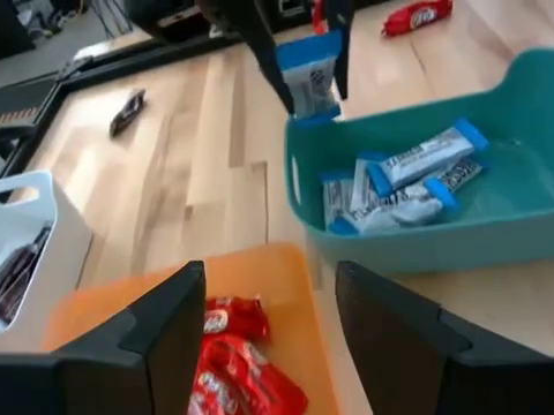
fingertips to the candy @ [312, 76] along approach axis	118 mm
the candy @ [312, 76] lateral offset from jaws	right: 30 mm
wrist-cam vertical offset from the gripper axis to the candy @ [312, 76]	up: 55 mm
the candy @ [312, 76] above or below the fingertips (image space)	above
